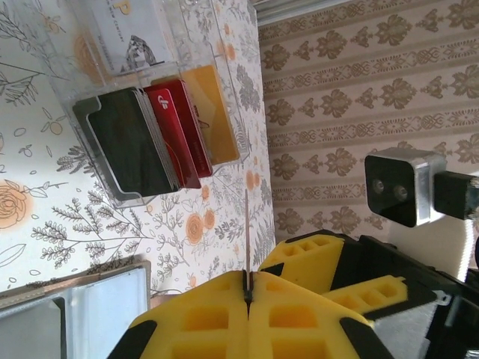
To bring the tool in line with the red card @ [160, 97], nudge it left.
Looking through the camera, the red card @ [160, 97] is about 224 mm away.
In the gripper frame, the vertical correction needed to align with the red card @ [160, 97] is 31 mm up.
